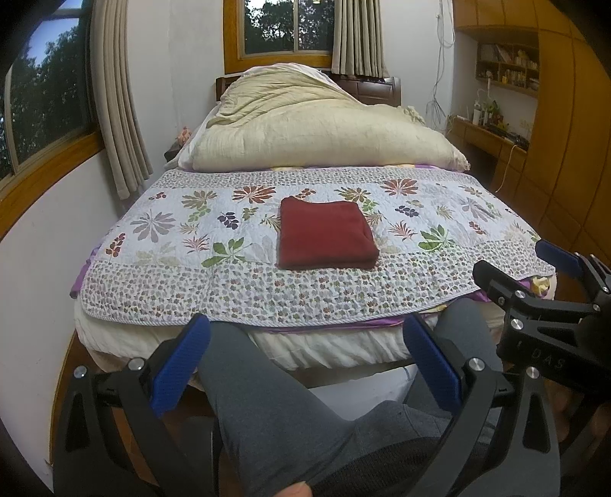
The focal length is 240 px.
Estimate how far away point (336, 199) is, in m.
0.820
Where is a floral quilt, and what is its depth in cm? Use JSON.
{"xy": [196, 246], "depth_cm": 57.8}
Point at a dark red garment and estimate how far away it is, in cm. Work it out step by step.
Pixel: (332, 233)
Endpoints: (280, 232), (372, 236)
Apparent size = √((372 − 280)² + (236 − 232)²) = 92 px
Actual size ≈ 23.3 cm
Distance = focal length × actual size ÷ apparent size = 240 × 23.3 ÷ 92 = 60.8 cm
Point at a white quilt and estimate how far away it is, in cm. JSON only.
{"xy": [283, 114], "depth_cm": 101.1}
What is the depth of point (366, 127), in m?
0.996
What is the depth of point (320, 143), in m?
0.995
